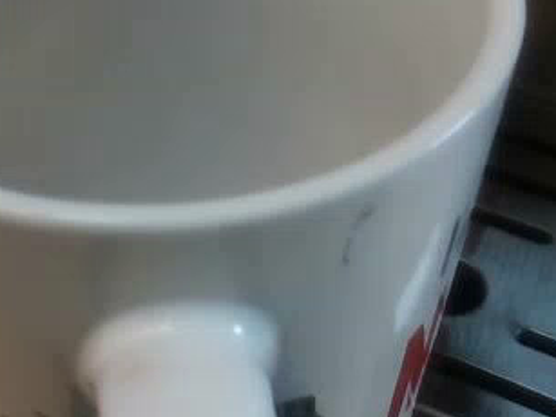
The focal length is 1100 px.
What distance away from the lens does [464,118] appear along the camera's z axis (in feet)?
0.38

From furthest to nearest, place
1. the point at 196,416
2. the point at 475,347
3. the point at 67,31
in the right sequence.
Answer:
1. the point at 475,347
2. the point at 67,31
3. the point at 196,416

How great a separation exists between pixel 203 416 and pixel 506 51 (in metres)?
0.06

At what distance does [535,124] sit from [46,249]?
23.4 centimetres

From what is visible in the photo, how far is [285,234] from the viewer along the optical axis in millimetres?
106

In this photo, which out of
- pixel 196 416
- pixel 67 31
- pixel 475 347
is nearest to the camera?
pixel 196 416

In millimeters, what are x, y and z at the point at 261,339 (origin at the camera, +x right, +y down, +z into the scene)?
(-2, 13, 108)

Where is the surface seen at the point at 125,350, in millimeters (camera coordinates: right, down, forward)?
(-14, 13, 103)

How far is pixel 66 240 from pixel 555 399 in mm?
181

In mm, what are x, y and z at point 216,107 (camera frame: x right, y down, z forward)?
(-10, -17, 184)

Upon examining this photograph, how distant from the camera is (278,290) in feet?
0.36

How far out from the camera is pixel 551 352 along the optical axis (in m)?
0.27

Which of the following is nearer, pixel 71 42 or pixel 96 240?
pixel 96 240

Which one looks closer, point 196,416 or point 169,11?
point 196,416

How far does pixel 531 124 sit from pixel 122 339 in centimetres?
22.9

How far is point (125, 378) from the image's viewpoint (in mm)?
101

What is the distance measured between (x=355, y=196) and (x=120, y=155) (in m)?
0.09

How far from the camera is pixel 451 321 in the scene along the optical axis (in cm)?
27.3

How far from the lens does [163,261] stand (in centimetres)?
10.3

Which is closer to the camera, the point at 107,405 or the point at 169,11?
the point at 107,405

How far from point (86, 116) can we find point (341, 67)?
1.71 inches

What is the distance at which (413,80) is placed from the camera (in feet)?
0.51

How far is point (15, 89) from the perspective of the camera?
17.2 cm
